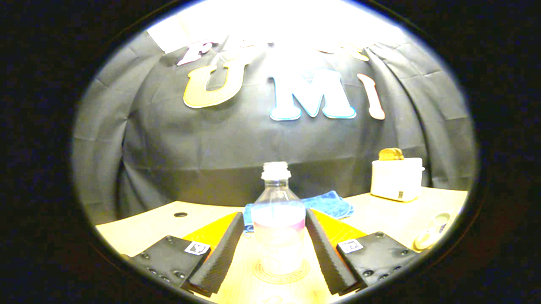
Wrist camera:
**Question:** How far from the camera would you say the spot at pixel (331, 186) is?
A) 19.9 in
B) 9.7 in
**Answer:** A

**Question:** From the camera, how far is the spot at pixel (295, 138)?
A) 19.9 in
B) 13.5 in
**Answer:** A

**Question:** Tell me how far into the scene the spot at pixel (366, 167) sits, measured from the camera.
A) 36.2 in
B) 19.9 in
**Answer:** B

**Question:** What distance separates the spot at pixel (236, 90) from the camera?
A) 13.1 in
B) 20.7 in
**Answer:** B

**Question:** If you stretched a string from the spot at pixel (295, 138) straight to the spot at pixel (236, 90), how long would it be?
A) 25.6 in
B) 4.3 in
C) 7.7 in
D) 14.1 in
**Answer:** D

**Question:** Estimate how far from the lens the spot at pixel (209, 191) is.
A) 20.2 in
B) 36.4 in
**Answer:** A

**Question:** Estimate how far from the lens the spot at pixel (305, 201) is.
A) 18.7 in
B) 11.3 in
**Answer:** A

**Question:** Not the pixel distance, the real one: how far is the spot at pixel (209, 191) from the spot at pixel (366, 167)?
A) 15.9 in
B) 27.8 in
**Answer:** B

